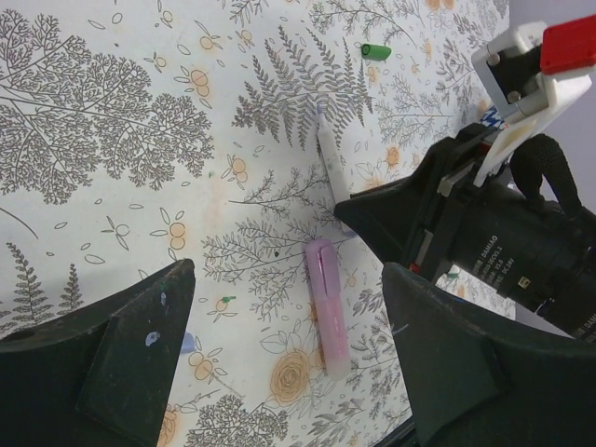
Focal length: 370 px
If the robot must leave behind whichever item appears nearer the bottom of the photo, which of the green cap near x=371, y=51 or the small purple pen cap near x=321, y=256 does it take?

The green cap.

If pixels are streamed from the bottom row upward, does the green cap near x=371, y=51 arrive before the small purple pen cap near x=321, y=256?

No.

If the gripper pulled the green cap near x=371, y=51 sideways toward itself, which way would the green cap near x=371, y=51 slide, right or left, from the camera's view?

Left.

